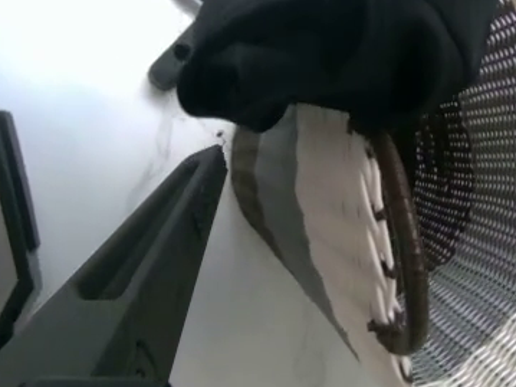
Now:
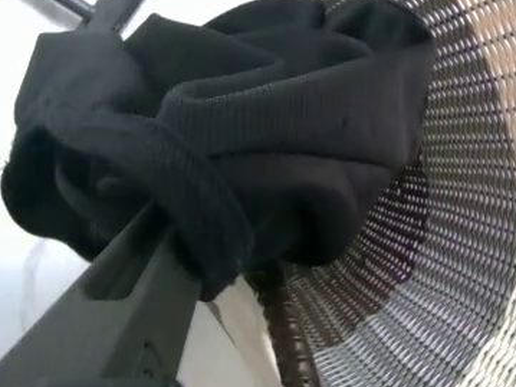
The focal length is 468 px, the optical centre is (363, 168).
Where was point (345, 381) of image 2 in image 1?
hidden
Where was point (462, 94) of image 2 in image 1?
[512, 93]
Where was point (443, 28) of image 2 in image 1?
[501, 34]
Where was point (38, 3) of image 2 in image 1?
out of view
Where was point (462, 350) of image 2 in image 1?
[492, 318]
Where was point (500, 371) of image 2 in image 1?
out of view
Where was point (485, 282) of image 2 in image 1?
out of view
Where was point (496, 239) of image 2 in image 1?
out of view
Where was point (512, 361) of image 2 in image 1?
out of view
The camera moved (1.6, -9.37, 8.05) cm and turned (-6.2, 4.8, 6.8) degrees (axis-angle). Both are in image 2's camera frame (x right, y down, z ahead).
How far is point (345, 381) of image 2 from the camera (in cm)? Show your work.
Match in image 1: hidden, so can't triangulate
Estimated depth ≈ 52.5 cm
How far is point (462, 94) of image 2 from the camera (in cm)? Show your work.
Match in image 1: (512, 93)
Lens distortion: small
Corrected for the turn = (512, 93) rotated by (6.2, -4.8, -6.8) degrees = (460, 27)
Shift in y = 27 - 94 = -67 px
Pixels from centre = 27 - 168 = -141 px
Depth = (focal length * move down - pixels from centre * move ahead) / shift = (468 * (-9.37) - (-141) * 8.05) / (-67) = (-4385.16 - (-1135.05)) / (-67) = -3250.11 / (-67) = 48.5 cm
